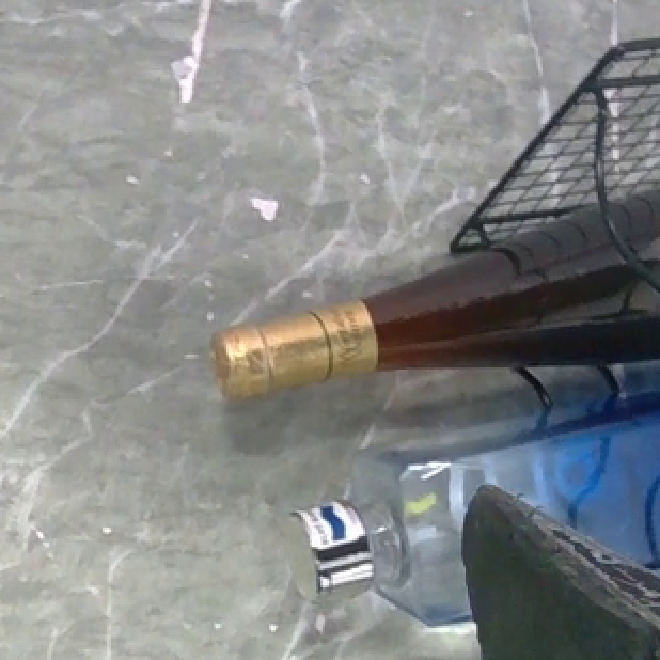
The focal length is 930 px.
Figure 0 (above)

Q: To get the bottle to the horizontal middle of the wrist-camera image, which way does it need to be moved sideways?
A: Left
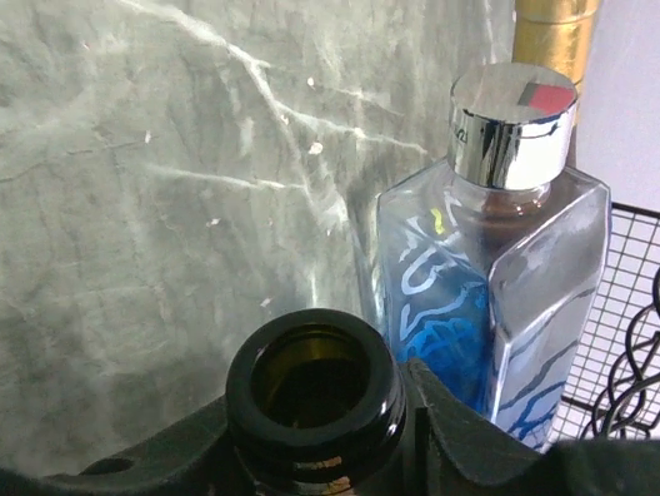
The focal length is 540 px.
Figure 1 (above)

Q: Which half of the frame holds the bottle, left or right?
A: Right
